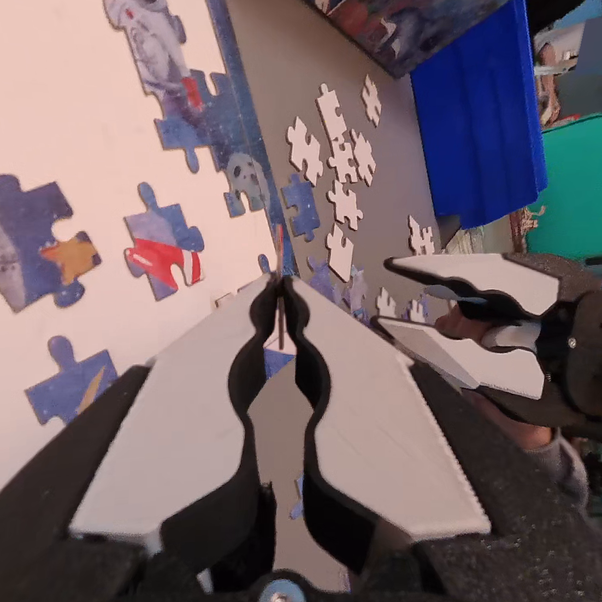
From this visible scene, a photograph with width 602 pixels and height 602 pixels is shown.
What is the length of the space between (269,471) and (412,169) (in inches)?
13.66

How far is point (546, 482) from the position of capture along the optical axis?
70 millimetres

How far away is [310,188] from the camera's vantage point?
268mm

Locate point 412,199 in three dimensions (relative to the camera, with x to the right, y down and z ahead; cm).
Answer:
(10.7, -9.7, 43.6)

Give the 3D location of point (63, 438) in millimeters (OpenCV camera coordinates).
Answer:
(-42, 25, 75)

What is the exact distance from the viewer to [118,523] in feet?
0.20

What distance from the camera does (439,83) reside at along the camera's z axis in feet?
1.52

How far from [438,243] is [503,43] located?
193mm

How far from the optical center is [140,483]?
0.07 metres

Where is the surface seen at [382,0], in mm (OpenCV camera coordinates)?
(55, -206, 316)

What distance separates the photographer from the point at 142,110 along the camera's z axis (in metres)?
0.17

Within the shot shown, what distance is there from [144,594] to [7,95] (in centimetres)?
13.3

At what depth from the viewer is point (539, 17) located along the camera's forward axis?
2.69 meters

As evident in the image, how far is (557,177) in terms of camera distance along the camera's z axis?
1.31 metres

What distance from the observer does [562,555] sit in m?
0.06
